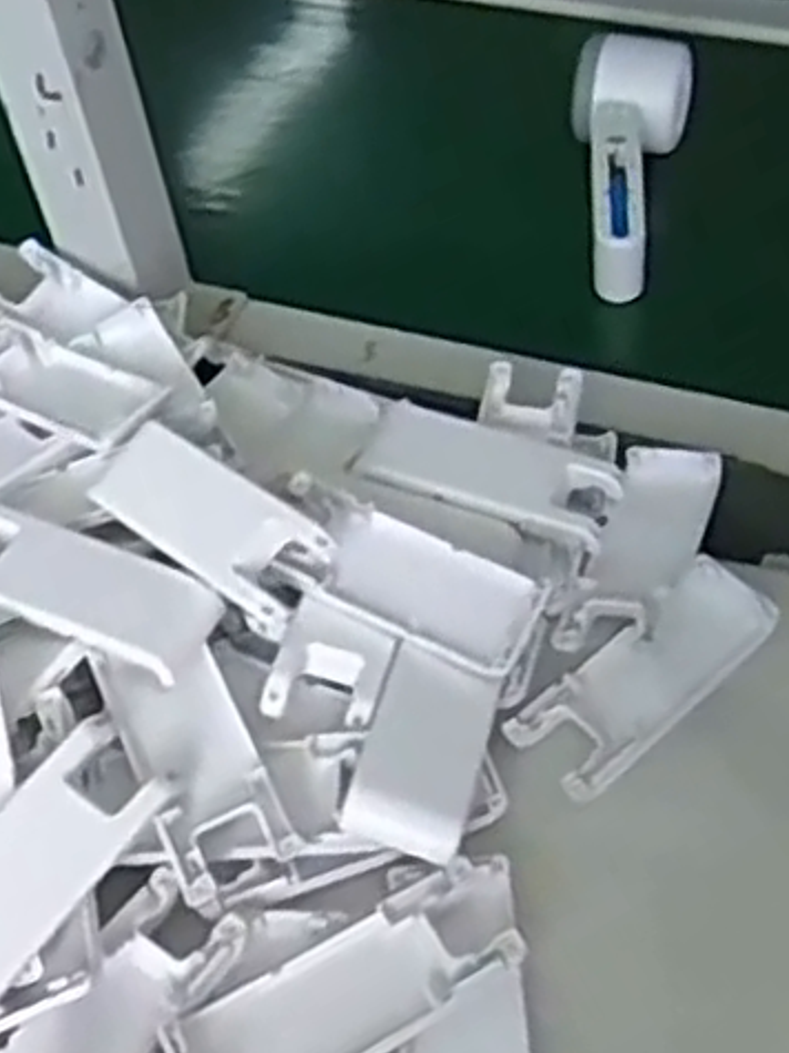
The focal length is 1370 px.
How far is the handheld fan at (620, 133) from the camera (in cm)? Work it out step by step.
Endpoints: (639, 34), (601, 301)
True size ≈ 13.6 cm
Apparent size = √((639 − 601)² + (301 − 34)²) = 270 px
Distance from the camera = focal length × true size ÷ apparent size = 1370 × 13.6 ÷ 270 = 69.0 cm
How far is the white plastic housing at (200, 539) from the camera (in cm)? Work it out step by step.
Endpoints: (106, 468), (289, 614)
True size ≈ 8.6 cm
Apparent size = √((289 − 106)² + (614 − 468)²) = 234 px
Distance from the camera = focal length × true size ÷ apparent size = 1370 × 8.6 ÷ 234 = 50.4 cm
